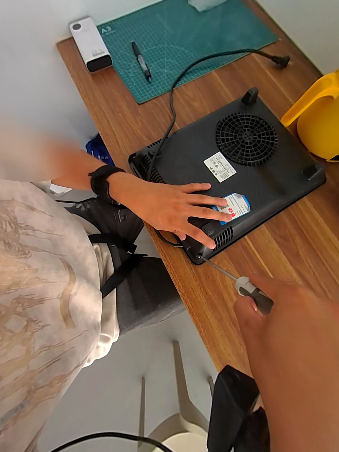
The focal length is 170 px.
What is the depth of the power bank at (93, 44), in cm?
44.6
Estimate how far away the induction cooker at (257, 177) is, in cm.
34.4
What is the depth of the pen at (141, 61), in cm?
44.6
